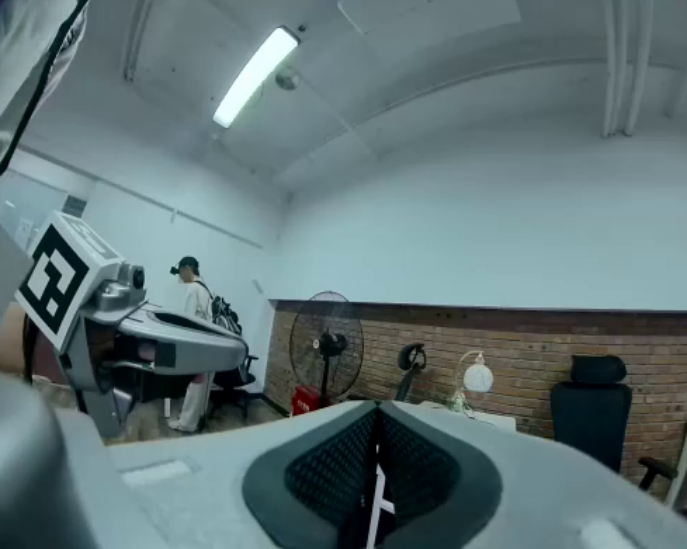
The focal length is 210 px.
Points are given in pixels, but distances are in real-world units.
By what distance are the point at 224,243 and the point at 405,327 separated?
2.514 metres

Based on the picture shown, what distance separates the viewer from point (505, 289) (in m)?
1.065

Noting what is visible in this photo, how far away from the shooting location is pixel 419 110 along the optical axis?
1673mm

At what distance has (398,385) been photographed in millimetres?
1476

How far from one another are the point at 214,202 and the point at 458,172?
112.18 inches

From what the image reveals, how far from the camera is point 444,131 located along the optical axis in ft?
5.862

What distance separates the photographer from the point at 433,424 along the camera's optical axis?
0.074m

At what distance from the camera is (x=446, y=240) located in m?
1.448

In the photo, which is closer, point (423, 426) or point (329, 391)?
point (423, 426)

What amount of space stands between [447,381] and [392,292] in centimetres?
77.9

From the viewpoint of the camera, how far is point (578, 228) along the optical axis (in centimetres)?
83.1

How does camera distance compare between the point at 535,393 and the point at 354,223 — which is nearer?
the point at 535,393

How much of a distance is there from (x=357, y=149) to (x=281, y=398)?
313.3 cm

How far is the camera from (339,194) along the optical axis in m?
2.564

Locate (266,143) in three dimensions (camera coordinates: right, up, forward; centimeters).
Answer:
(-101.9, 166.0, 255.4)

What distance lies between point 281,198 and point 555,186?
3.415 metres

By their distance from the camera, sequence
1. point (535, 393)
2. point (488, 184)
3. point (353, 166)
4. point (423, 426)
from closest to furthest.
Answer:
point (423, 426) → point (535, 393) → point (488, 184) → point (353, 166)

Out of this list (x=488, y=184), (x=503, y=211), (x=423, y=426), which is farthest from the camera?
(x=488, y=184)

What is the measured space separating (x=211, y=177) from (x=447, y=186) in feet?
9.361

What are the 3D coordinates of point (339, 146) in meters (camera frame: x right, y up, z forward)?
(-0.088, 1.495, 2.375)

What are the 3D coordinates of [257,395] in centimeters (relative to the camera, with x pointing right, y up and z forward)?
(-128.4, -168.0, 275.3)

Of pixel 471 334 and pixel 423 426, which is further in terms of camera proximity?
pixel 471 334

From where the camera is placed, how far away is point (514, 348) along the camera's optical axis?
3.323 ft
